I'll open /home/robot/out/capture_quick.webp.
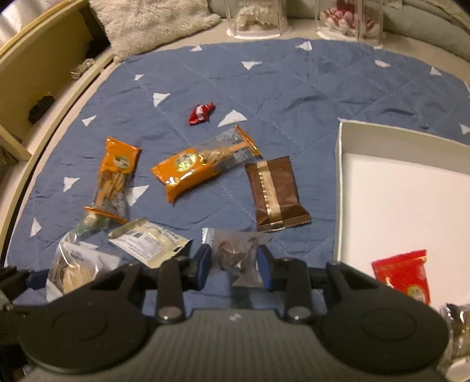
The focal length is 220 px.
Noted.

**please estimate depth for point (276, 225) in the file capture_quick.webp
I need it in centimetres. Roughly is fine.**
The camera is 22 cm from point (276, 225) in the file capture_quick.webp.

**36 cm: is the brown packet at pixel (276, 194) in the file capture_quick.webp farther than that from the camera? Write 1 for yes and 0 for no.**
0

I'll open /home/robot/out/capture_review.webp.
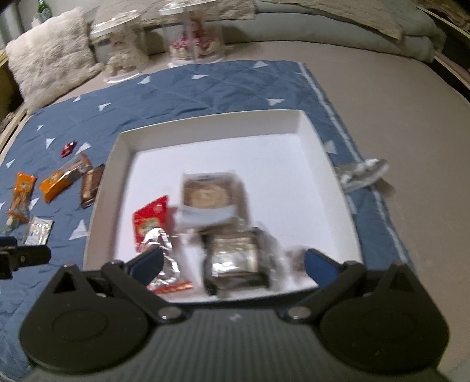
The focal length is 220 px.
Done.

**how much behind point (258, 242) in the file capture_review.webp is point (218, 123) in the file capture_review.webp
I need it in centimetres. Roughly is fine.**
Something like 11 cm.

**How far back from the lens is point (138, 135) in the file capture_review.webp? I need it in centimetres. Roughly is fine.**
Depth: 35 cm.

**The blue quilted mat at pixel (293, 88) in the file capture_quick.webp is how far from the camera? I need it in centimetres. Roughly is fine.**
31 cm from the camera.

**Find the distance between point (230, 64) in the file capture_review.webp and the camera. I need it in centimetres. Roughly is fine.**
Roughly 53 cm from the viewpoint.

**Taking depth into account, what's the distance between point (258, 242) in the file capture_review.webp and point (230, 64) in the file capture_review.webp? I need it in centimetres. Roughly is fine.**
Somewhere around 52 cm.

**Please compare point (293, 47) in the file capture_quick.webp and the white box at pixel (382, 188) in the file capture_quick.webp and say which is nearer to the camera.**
The closer one is the white box at pixel (382, 188) in the file capture_quick.webp.

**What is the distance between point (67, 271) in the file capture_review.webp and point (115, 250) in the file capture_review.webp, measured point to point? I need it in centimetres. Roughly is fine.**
Best guess: 23 cm.

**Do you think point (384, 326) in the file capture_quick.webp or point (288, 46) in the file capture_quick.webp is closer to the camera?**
That would be point (384, 326) in the file capture_quick.webp.

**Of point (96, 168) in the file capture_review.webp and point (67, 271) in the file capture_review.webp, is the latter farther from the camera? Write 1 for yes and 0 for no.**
0

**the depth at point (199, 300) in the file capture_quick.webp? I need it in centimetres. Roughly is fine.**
Roughly 20 cm from the viewpoint.

